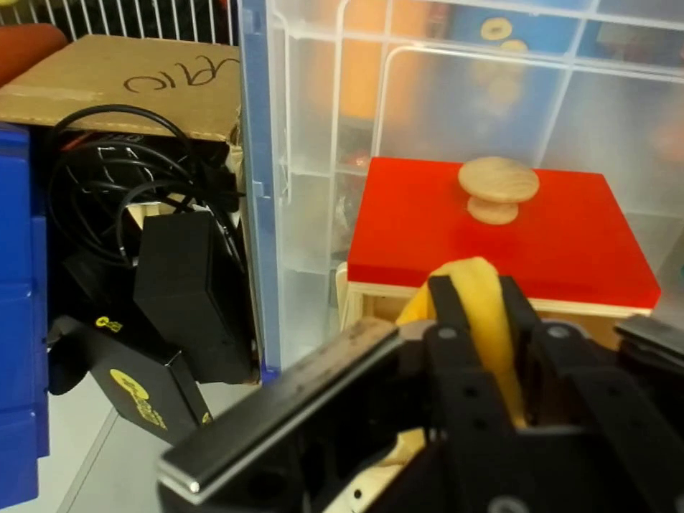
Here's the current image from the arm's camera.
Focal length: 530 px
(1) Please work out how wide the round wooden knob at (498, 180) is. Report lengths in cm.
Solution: 2.9 centimeters
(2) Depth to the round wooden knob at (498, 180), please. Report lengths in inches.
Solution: 8.3 inches
